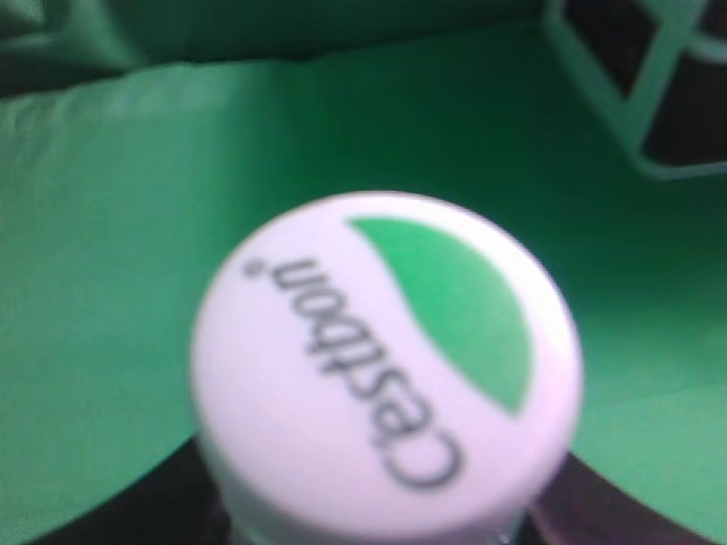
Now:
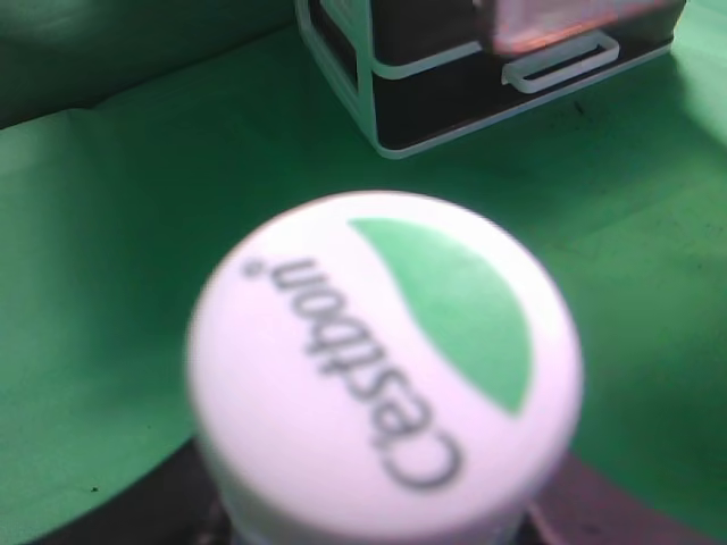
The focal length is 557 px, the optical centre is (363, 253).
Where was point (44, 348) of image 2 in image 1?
[199, 297]
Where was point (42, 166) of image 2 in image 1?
[236, 108]
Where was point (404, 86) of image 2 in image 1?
[717, 79]
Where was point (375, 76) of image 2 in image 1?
[684, 58]
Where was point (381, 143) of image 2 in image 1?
[644, 153]
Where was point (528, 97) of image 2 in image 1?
out of view
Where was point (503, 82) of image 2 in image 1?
out of view
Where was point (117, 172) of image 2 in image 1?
[314, 129]
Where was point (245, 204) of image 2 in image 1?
[457, 192]
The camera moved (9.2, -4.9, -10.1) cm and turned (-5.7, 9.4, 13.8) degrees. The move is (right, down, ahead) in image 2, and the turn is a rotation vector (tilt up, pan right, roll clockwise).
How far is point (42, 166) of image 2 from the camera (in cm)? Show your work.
Same point in image 1: (236, 108)
Lens distortion: small
Without the rotation = (236, 108) rotated by (5.7, -9.4, -13.8) degrees = (89, 87)
Parallax in y = 87 - 166 = -79 px
Pixels from centre = 87 - 253 = -166 px
Depth = (focal length · move down - pixels from centre · move ahead) / parallax = (557 · (-4.9) - (-166) · (-10.1)) / (-79) = (-2729.3 - 1676.6) / (-79) = -4405.9 / (-79) = 55.8 cm
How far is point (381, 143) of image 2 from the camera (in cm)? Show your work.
Same point in image 1: (644, 153)
Lens distortion: small
Without the rotation = (644, 153) rotated by (5.7, -9.4, -13.8) degrees = (507, 51)
Parallax in x = 507 - 381 = 126 px
Pixels from centre = 507 - 363 = 144 px
Depth = (focal length · move right - pixels from centre · move ahead) / parallax = (557 · 9.2 - 144 · (-10.1)) / 126 = (5124.4 - (-1454.4)) / 126 = 6578.8 / 126 = 52.2 cm
